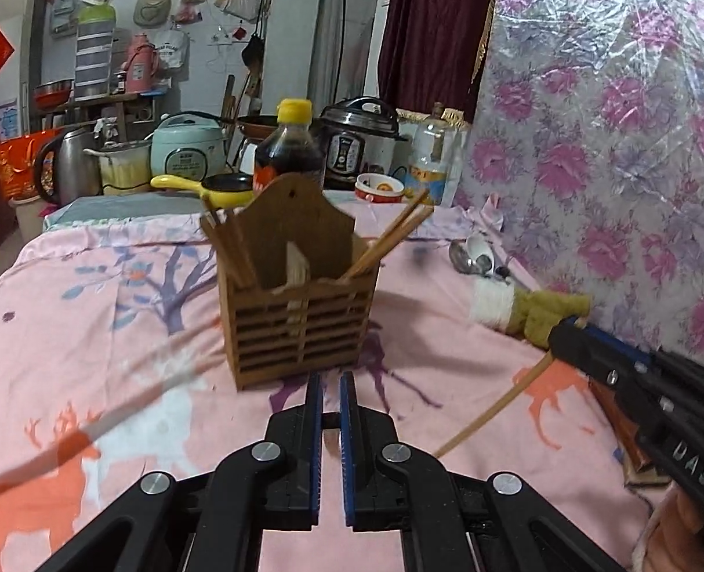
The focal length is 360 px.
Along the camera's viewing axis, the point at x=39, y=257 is 0.453 m out.
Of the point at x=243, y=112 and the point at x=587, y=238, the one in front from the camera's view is the point at x=587, y=238.
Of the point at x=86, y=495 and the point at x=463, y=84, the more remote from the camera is the point at x=463, y=84.
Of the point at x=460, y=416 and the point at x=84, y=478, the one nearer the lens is the point at x=84, y=478.
